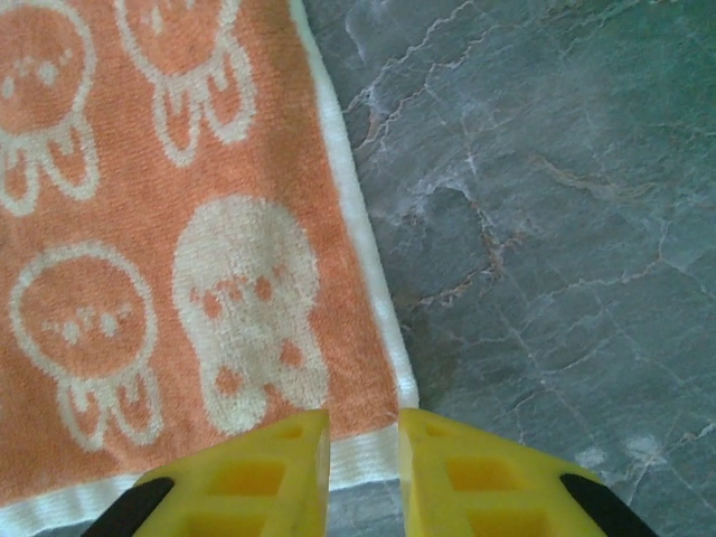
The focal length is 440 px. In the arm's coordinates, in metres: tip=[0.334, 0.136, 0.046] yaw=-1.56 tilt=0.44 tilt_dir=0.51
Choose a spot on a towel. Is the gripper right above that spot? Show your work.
Towel: pixel (145, 224)
Going straight down, the gripper lands at: (385, 386)
Error right in the picture ≈ -0.074 m
Error up in the picture ≈ 0.044 m
Picture right, in the arm's axes = (cos(yaw), sin(yaw)) = (cos(-1.56), sin(-1.56)) = (0.011, -1.000)
Picture up, in the arm's axes = (-sin(yaw), cos(yaw)) = (1.000, 0.011)
Move = error right × picture right + error up × picture up = -0.074 × (0.011, -1.000) + 0.044 × (1.000, 0.011) = (0.043, 0.074) m
New position = tip + move = (0.334, 0.136) + (0.043, 0.074) = (0.377, 0.210) m
Length of the move = √(0.043² + 0.074²) = 0.086 m
Lined up (within 0.02 m)? 0.086 ≥ 0.02, so no
